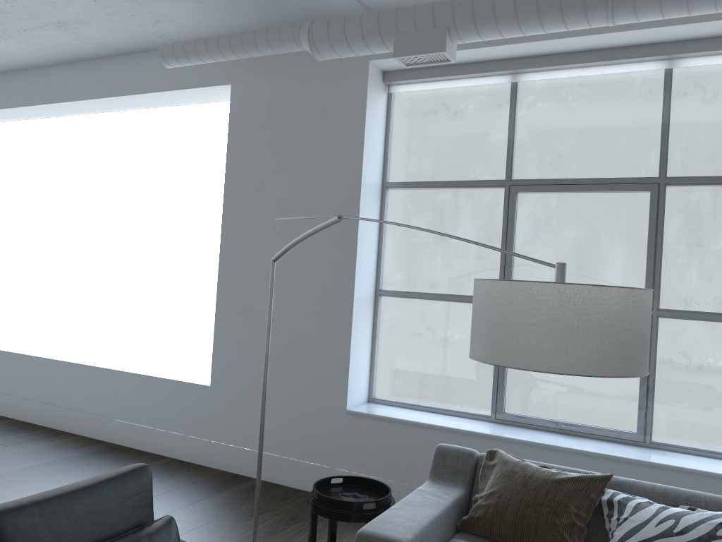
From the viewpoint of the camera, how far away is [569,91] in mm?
18107

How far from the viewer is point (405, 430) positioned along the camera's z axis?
396cm

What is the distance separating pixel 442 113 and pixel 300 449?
1462 cm

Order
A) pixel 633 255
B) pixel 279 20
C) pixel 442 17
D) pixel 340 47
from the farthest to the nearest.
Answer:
pixel 633 255, pixel 279 20, pixel 340 47, pixel 442 17

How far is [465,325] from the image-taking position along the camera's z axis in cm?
1690

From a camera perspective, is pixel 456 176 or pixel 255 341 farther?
pixel 456 176

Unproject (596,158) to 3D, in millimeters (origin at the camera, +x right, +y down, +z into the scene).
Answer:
(7113, -3392, 18858)

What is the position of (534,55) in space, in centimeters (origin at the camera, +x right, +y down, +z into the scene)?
(109, -135, 392)

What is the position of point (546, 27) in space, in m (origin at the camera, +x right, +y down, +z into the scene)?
(0.91, -1.19, 3.06)

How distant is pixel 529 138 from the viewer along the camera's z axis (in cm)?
1833

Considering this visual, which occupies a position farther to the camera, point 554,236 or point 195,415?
point 554,236

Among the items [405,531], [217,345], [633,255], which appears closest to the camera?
[405,531]

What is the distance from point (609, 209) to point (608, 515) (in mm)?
17655

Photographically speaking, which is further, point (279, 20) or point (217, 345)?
point (217, 345)

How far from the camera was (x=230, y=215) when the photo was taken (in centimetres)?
467

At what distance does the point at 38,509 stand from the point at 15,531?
0.09m

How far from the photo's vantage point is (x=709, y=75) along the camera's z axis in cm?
1884

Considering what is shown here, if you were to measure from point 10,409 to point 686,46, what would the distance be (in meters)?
6.03

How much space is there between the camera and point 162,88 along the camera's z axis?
16.6 feet

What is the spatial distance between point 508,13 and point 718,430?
727 inches

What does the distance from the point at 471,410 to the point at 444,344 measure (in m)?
1.88

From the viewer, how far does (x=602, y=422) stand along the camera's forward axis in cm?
1783

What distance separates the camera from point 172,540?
2184 millimetres
